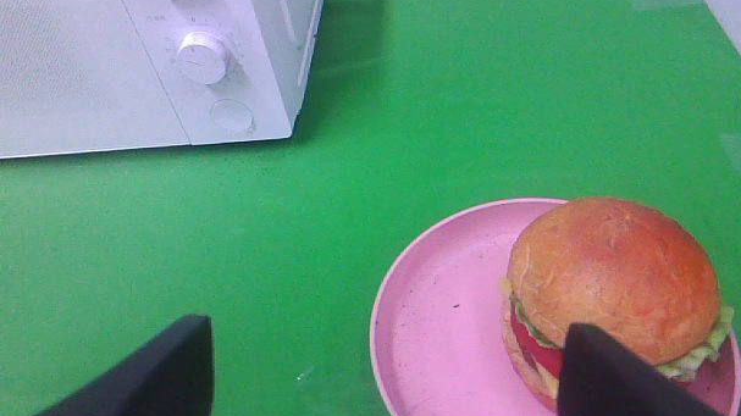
sideways move needed to align with the burger located at column 610, row 273?
A) 4.3 inches to the right
B) 4.3 inches to the left
Answer: A)
Quick sanity check: is the pink plate located at column 446, row 349 closer than 20 inches to the end effector tips?
A) Yes
B) No
Answer: A)
Distance the end effector must still advance to draw even with the burger located at column 610, row 273?
A) 3.1 inches
B) 27.1 inches
C) 6.4 inches
D) 13.1 inches
Answer: C)
